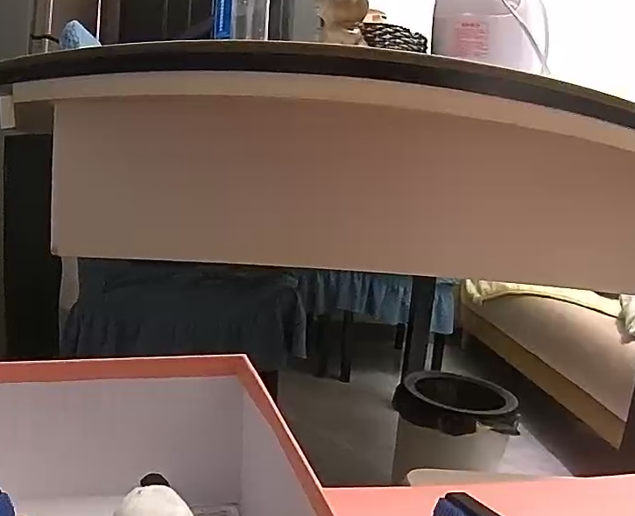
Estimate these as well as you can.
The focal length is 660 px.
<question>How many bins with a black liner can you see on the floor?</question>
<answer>I can see one bin with a black liner.</answer>
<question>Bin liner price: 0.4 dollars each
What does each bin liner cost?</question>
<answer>Each bin liner costs 0.4 dollars.</answer>
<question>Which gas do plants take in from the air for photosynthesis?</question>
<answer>Carbon dioxide</answer>
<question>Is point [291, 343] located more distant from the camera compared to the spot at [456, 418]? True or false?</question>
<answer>True</answer>
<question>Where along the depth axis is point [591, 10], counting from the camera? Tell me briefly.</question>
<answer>In camera coordinates, point [591, 10] has a depth of 241.1 cm.</answer>
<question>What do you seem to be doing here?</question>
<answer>Probably handling something in an open box</answer>
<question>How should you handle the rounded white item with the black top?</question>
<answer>I should close my gripper on it slowly and lightly, so I don't squash or damage it.</answer>
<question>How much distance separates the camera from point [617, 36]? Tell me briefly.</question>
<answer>Point [617, 36] lies at roughly 243.4 cm from the camera.</answer>
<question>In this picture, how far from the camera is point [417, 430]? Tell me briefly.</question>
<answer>The range from the camera to point [417, 430] is 109.5 cm.</answer>
